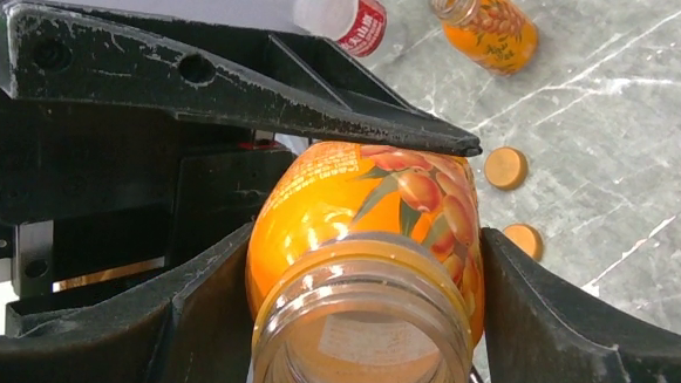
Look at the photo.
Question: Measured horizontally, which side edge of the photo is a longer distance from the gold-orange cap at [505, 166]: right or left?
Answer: left

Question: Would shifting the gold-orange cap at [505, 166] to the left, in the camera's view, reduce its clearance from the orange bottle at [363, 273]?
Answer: yes

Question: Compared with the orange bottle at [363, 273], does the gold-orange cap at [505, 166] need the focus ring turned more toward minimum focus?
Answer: no

